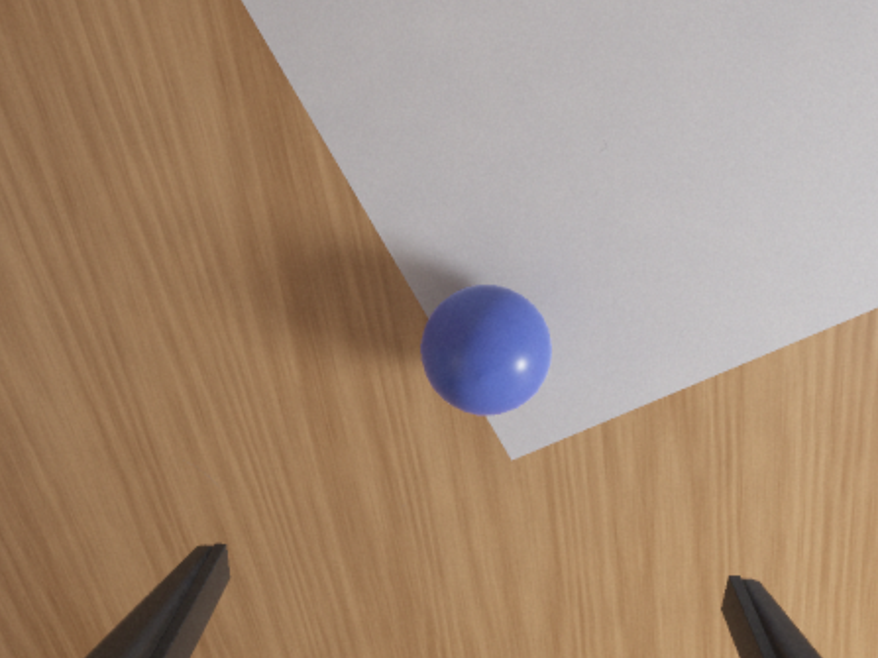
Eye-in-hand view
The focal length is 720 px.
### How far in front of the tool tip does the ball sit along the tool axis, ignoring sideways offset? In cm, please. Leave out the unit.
8

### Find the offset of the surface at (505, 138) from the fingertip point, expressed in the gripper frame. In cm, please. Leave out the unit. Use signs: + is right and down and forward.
[0, -6, 11]

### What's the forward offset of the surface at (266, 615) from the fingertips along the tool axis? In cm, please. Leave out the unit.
12

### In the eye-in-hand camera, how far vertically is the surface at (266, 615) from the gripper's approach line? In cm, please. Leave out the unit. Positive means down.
13

